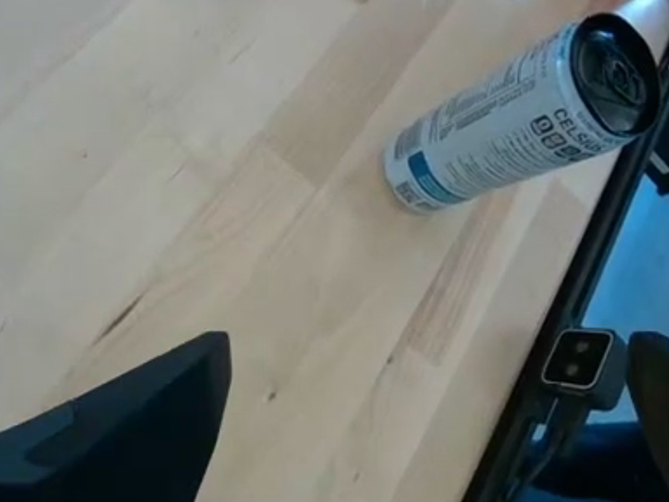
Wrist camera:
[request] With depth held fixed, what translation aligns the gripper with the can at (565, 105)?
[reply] I'd say 0.069 metres right and 0.035 metres up.
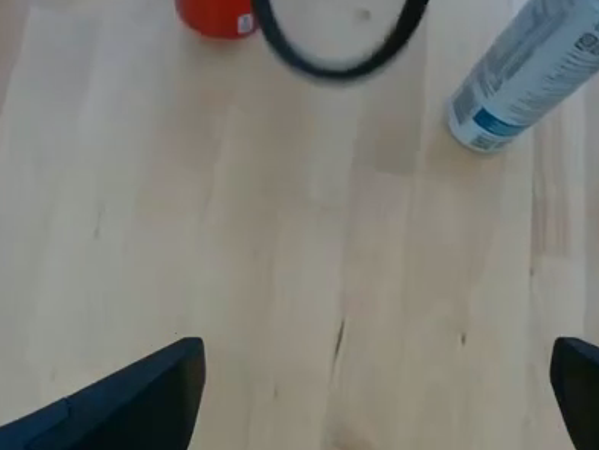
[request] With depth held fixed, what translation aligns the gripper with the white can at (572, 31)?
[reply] I'd say 0.112 metres right and 0.085 metres up.
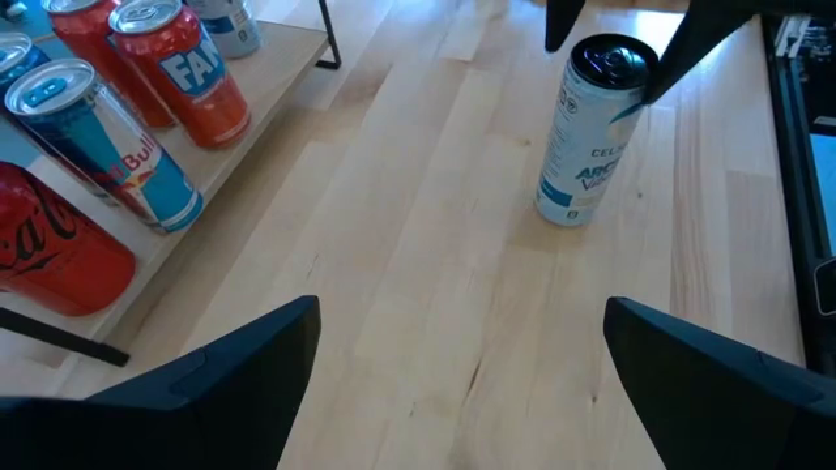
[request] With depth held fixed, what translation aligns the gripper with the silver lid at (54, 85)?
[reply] I'd say 0.240 metres left and 0.057 metres up.
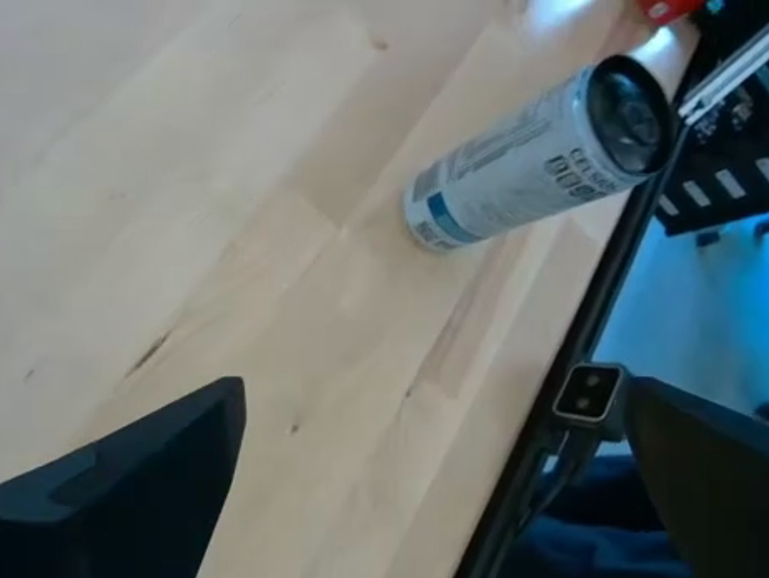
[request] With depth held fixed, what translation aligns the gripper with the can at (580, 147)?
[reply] I'd say 0.074 metres right and 0.041 metres up.
